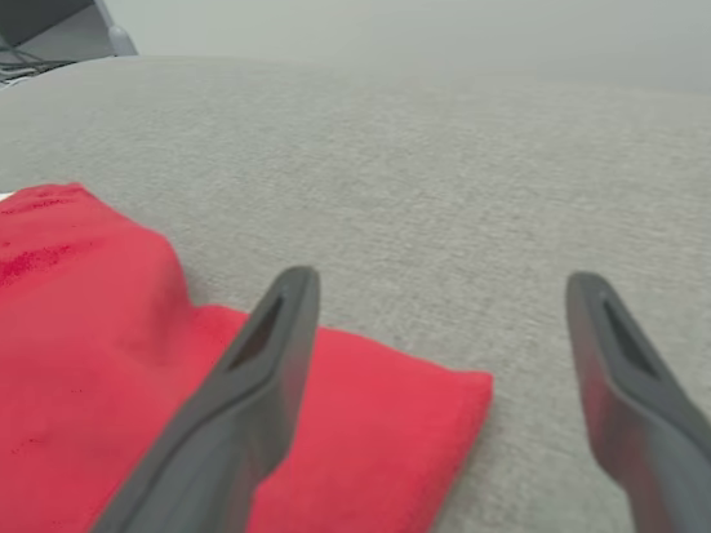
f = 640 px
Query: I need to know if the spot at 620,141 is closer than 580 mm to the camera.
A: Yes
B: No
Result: A
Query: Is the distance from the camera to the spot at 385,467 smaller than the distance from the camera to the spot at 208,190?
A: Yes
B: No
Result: A
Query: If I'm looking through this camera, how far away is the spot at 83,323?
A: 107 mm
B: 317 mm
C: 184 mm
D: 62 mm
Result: C
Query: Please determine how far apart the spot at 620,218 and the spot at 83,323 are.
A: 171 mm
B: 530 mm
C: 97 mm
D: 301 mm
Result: A
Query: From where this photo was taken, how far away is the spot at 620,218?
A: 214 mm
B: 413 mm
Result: A
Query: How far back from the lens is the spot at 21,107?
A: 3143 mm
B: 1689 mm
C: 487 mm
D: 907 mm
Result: C
